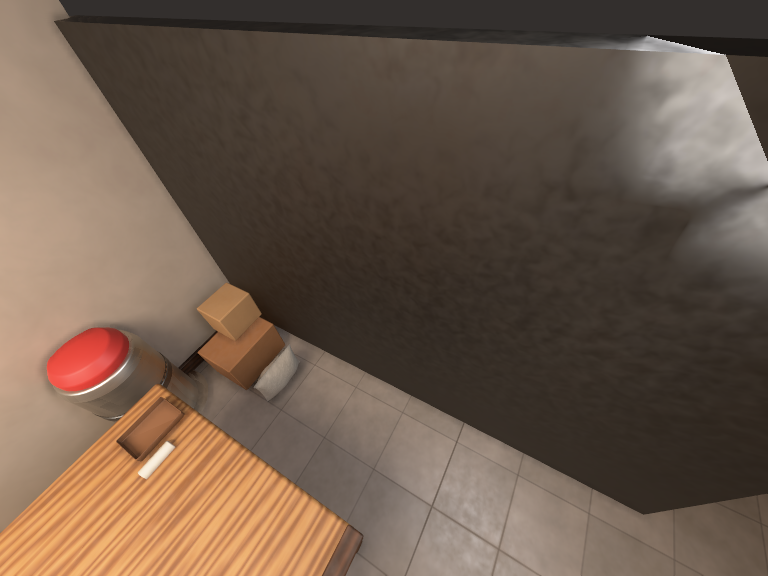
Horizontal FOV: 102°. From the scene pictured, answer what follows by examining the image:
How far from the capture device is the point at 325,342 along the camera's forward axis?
100.42 inches

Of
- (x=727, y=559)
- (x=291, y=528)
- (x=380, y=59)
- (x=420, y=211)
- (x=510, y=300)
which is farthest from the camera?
(x=727, y=559)

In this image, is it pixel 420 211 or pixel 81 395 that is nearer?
pixel 420 211

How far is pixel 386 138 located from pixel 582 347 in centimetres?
101.9

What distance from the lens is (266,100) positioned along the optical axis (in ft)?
3.589

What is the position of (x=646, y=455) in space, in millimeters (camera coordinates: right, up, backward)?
(1203, -767, -1427)

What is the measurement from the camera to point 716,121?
0.586m

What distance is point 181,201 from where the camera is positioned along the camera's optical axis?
2.041 metres

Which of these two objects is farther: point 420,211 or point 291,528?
point 291,528

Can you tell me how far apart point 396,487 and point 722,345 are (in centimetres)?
183.4

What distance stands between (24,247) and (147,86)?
1026mm

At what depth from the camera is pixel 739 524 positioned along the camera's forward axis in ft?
5.890

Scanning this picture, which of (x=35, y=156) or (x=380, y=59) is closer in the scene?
(x=380, y=59)

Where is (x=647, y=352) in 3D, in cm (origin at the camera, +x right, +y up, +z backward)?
(87.0, -21.3, -102.9)

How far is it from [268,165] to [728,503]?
317.5cm

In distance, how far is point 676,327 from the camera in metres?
0.915

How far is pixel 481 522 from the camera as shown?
1880 mm

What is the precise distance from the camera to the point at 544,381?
1424 millimetres

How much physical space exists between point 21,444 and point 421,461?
239.5 centimetres

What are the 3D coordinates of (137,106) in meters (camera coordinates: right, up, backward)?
(-1.207, 0.889, -1.525)

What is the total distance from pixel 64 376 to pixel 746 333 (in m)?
2.883

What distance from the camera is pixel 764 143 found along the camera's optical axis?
0.575m

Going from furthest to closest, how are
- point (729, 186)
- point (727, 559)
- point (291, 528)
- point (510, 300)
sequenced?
point (727, 559)
point (291, 528)
point (510, 300)
point (729, 186)
